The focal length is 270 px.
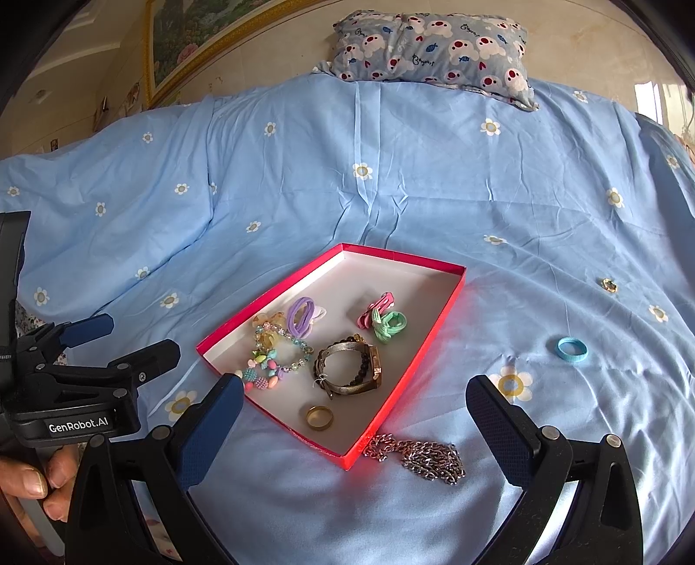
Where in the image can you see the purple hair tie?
(301, 316)

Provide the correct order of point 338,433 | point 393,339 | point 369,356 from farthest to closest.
point 393,339, point 369,356, point 338,433

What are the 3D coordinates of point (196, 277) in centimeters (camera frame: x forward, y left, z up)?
(51.4, 34.2, 4.5)

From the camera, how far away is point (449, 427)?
18.1cm

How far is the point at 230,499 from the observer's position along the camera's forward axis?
0.143 m

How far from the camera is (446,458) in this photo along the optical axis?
0.155m

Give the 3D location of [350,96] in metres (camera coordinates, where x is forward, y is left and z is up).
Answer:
(0.534, 0.006, 0.508)

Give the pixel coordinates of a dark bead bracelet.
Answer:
(362, 361)

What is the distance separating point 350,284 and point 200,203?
26.68 inches

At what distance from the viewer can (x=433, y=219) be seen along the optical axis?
509 millimetres

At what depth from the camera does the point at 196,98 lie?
892 millimetres

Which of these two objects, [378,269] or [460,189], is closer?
[378,269]

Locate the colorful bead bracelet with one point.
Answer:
(265, 370)

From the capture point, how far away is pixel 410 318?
303 millimetres

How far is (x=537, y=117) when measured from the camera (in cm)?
39.6

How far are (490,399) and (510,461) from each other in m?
0.025

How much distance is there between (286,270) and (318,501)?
35.6 centimetres

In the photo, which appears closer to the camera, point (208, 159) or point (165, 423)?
point (165, 423)

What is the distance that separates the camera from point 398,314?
30.4 cm

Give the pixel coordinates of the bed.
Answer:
[304,174]

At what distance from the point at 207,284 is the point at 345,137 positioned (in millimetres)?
453
